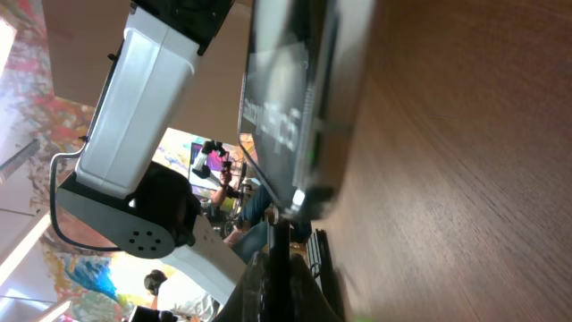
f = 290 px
Q: Is the distance from the camera to pixel (71, 308) greater than the distance to pixel (211, 33)?
A: yes
Q: What's the distance to pixel (494, 33) from the camera position? (in meters)
A: ~0.32 m
Q: How far from pixel (233, 208) is pixel (12, 103)? (in meters)
A: ~2.17 m
Q: Is pixel (29, 197) less than 6 m out from the lens?
A: yes
Q: what depth is pixel (12, 103) at
(in meters)
A: ~2.50 m
